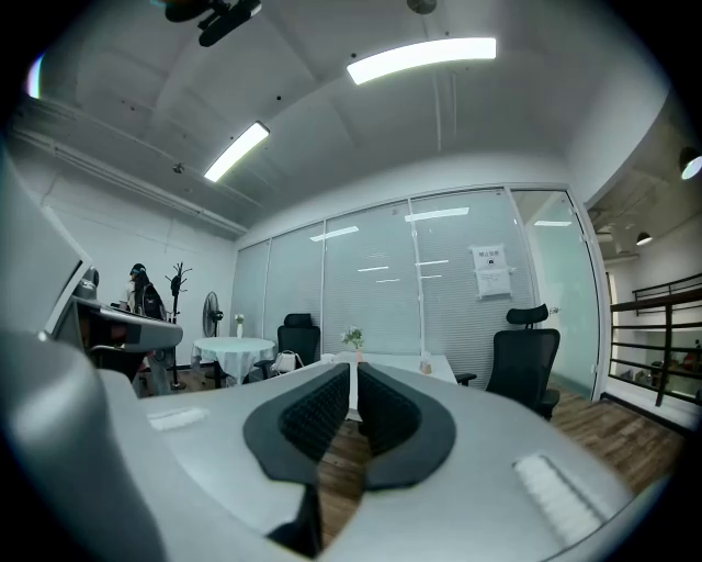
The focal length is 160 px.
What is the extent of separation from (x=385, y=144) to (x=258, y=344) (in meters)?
3.27

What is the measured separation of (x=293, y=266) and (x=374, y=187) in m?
1.53

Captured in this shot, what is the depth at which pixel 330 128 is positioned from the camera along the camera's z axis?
193.3 centimetres

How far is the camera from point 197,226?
8.179ft

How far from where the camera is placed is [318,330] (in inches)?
73.58

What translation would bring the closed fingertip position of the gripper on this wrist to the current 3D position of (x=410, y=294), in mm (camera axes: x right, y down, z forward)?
(605, 83, 1442)

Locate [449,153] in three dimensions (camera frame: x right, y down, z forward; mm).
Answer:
(1248, -1592, 1582)

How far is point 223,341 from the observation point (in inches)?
68.60

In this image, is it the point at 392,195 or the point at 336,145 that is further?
the point at 336,145

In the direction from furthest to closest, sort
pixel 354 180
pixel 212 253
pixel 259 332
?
pixel 212 253 > pixel 259 332 > pixel 354 180

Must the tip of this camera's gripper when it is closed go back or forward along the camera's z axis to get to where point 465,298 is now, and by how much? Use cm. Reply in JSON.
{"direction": "forward", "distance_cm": 122.5}

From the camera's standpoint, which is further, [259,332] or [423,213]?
[259,332]

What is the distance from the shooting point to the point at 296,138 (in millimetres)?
2046

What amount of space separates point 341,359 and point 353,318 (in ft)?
1.60

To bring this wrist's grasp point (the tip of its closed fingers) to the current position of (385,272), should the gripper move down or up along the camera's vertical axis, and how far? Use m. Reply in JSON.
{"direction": "up", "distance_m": 0.135}

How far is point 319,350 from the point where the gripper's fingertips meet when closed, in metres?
1.94

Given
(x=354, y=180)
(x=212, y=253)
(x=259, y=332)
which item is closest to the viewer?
(x=354, y=180)

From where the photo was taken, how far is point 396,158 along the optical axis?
188.1 centimetres

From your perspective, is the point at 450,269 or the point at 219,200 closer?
the point at 450,269

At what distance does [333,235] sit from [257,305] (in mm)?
1687

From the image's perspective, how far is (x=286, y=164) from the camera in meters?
2.48

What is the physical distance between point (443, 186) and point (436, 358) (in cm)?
177.7

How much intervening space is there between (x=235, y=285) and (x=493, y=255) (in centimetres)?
397.3

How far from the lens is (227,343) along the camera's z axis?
171.5 centimetres

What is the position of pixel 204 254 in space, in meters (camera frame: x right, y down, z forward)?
(-2.772, -0.510, 2.574)

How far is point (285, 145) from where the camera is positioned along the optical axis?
2.13 m

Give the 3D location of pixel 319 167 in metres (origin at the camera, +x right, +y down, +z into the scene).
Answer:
(-0.498, -1.926, 2.481)
